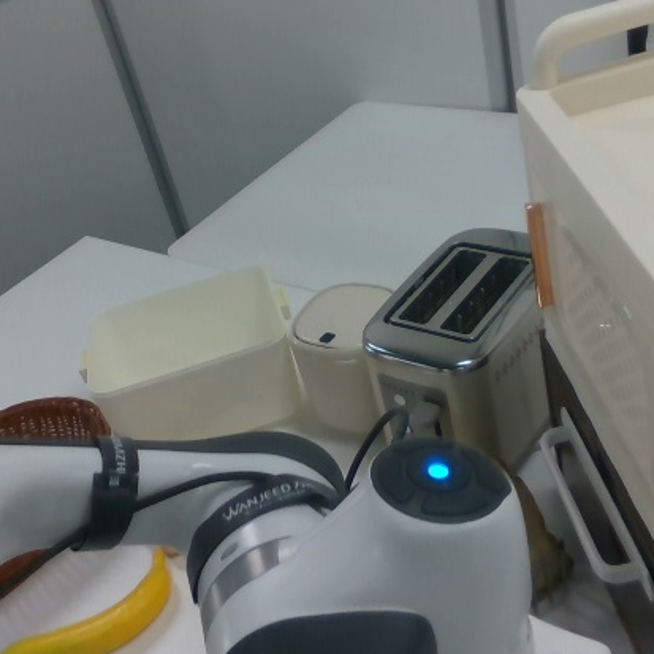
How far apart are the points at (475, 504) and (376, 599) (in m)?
0.07
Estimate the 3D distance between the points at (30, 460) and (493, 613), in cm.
25.0
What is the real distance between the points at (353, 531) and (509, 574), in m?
0.08
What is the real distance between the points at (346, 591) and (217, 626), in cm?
7.0
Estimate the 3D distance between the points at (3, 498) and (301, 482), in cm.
16.2
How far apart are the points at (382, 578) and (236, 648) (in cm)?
7.8
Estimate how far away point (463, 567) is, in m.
0.47
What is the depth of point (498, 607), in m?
0.48
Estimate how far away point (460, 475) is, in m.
0.48
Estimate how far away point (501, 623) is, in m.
0.49
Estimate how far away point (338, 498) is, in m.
0.56
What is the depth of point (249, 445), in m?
0.57
